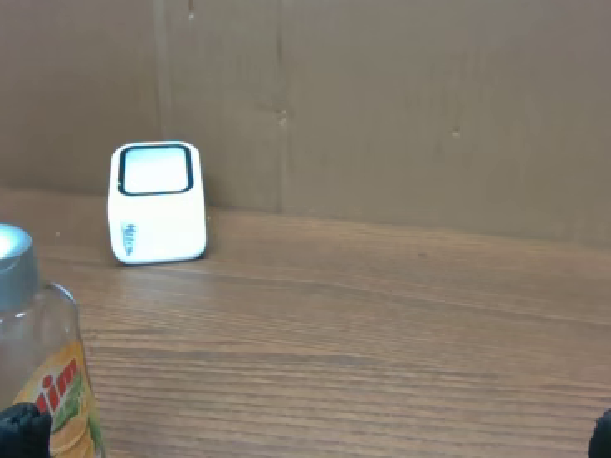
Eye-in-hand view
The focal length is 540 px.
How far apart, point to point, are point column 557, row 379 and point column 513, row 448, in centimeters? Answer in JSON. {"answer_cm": 8.4}
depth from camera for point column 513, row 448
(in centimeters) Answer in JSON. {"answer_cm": 32.4}
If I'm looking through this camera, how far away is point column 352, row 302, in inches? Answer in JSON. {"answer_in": 18.7}
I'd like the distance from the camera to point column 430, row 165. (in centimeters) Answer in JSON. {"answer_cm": 59.7}
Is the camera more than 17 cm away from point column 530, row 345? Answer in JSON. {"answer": true}
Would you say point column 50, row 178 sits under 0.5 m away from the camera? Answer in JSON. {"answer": false}
